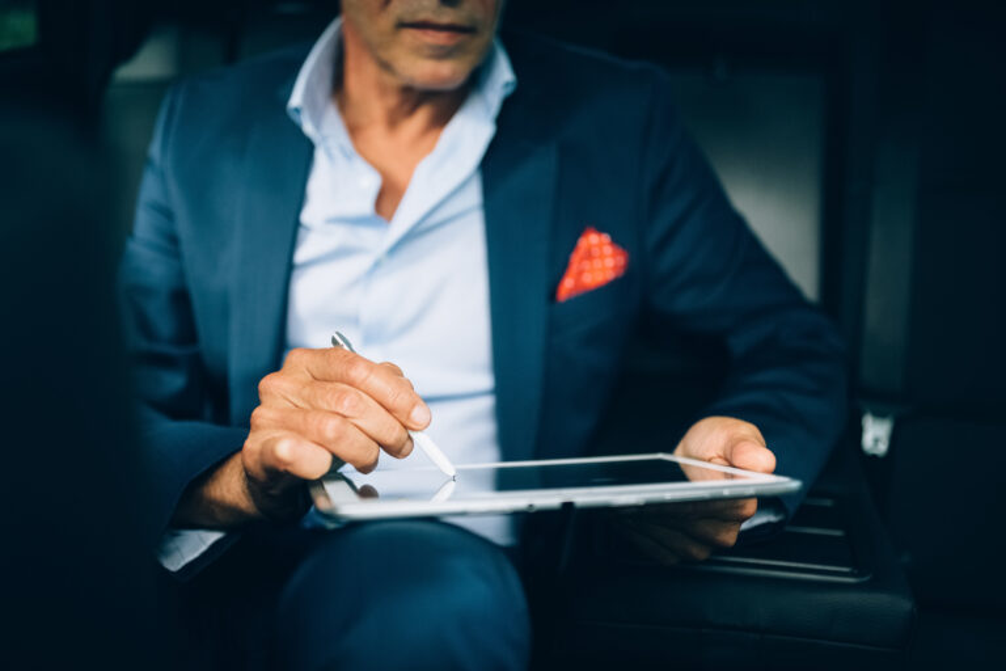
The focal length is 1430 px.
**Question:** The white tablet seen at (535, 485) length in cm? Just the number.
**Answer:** 25.7

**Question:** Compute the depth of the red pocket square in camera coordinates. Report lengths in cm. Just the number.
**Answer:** 99.6

